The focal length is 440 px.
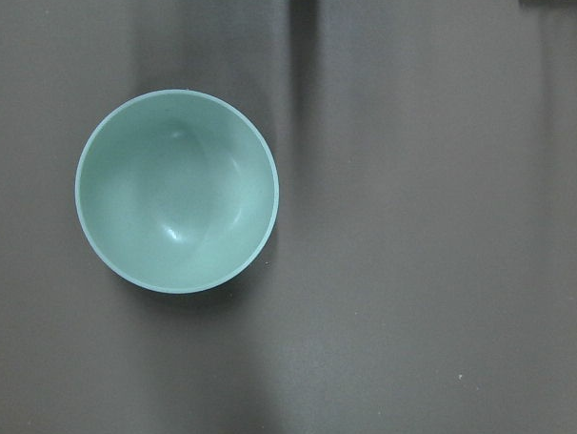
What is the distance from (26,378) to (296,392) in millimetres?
216

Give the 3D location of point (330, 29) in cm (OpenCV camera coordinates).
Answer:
(3.4, -14.8, 34.7)

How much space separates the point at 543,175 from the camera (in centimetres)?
35.1

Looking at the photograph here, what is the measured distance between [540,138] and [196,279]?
290 millimetres

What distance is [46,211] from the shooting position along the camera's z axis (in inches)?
13.81

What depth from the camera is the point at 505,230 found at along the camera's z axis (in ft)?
1.158

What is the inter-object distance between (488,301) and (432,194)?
0.099 metres

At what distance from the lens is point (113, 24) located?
0.346 meters

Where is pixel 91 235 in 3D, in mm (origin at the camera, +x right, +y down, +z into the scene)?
(-132, 12, 298)

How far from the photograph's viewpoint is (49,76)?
34.7cm

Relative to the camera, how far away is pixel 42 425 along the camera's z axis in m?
0.355

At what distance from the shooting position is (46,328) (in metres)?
0.353

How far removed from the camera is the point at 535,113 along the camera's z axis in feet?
1.146

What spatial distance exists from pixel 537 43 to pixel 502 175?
109mm

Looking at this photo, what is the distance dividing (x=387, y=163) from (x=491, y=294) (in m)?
0.136

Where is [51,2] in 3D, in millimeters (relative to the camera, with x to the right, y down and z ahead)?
(-185, -168, 345)

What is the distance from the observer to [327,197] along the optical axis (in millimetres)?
352

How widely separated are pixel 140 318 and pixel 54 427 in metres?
0.112
